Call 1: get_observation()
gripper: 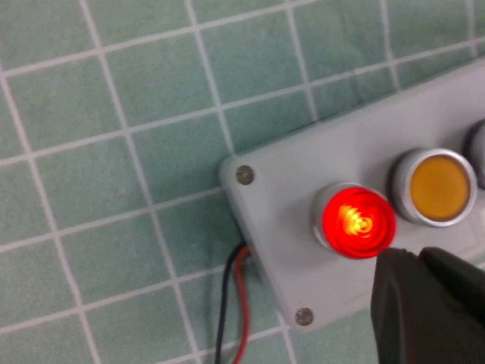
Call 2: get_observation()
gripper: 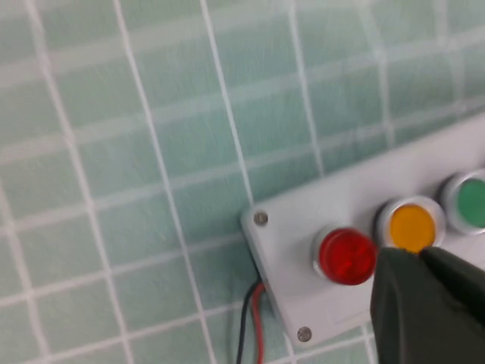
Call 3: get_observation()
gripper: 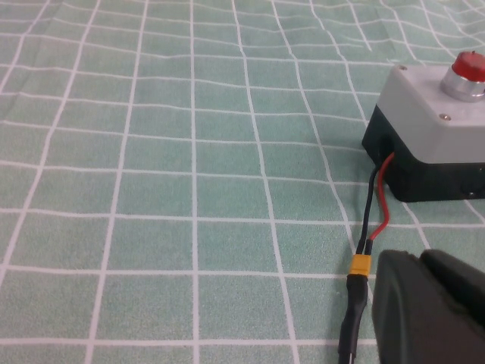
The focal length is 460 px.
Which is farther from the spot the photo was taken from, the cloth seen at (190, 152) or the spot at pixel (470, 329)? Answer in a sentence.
Checking the cloth seen at (190, 152) against the spot at pixel (470, 329), the farther from the camera turns out to be the cloth seen at (190, 152).
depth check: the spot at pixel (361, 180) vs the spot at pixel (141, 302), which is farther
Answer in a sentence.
Of the spot at pixel (361, 180) and the spot at pixel (141, 302), the more remote from the camera is the spot at pixel (361, 180).
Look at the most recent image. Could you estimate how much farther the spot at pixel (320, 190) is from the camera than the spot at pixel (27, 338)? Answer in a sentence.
The extra depth of the spot at pixel (320, 190) over the spot at pixel (27, 338) is 99 millimetres.
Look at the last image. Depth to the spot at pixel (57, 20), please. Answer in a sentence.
The camera sees the spot at pixel (57, 20) at a depth of 436 millimetres.
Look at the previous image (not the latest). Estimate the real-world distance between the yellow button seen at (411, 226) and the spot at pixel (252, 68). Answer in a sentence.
As the crow flies, the yellow button seen at (411, 226) to the spot at pixel (252, 68) is 131 millimetres.
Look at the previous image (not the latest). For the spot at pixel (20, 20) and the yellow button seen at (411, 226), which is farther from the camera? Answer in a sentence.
In terms of distance to the camera, between the spot at pixel (20, 20) and the yellow button seen at (411, 226) the larger belongs to the spot at pixel (20, 20).
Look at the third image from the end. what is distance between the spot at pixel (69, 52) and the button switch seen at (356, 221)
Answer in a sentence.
The 3D distance between the spot at pixel (69, 52) and the button switch seen at (356, 221) comes to 156 millimetres.
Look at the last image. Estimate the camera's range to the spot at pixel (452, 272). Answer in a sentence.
Relative to the camera, the spot at pixel (452, 272) sits at a depth of 101 millimetres.
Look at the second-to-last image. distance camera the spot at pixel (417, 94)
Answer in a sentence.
The z-distance from the camera to the spot at pixel (417, 94) is 286 millimetres.
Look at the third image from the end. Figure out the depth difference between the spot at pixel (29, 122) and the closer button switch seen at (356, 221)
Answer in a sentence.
The spot at pixel (29, 122) is more remote from the camera than the button switch seen at (356, 221) by 63 millimetres.
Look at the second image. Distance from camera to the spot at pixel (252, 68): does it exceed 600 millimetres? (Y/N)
N
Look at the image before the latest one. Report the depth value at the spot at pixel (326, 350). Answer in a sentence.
Along the camera's viewing axis, the spot at pixel (326, 350) is 285 millimetres out.
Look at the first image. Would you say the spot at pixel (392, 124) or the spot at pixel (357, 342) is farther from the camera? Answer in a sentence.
Out of the spot at pixel (392, 124) and the spot at pixel (357, 342), the one further from the camera is the spot at pixel (357, 342).
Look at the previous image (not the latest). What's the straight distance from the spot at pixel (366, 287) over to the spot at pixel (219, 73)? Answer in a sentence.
A straight line from the spot at pixel (366, 287) to the spot at pixel (219, 73) would be 148 millimetres long.
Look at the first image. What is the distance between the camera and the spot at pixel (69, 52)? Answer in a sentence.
The distance between the lens and the spot at pixel (69, 52) is 221 millimetres.
